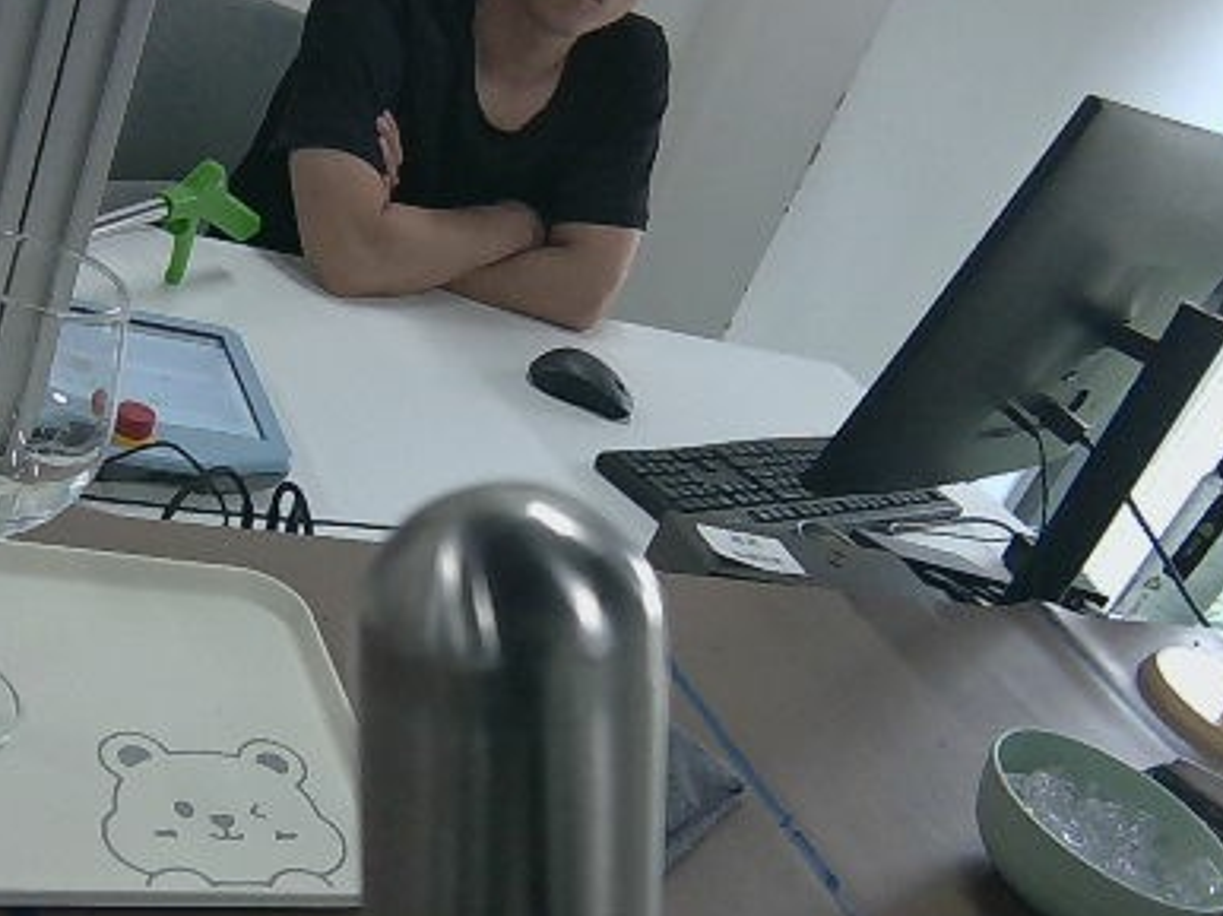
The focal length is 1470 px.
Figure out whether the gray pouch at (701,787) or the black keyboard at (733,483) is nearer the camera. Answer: gray pouch
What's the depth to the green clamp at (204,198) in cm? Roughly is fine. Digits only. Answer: 128
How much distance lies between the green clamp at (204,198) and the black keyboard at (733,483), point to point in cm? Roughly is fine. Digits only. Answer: 54
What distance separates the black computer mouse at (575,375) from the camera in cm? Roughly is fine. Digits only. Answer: 143
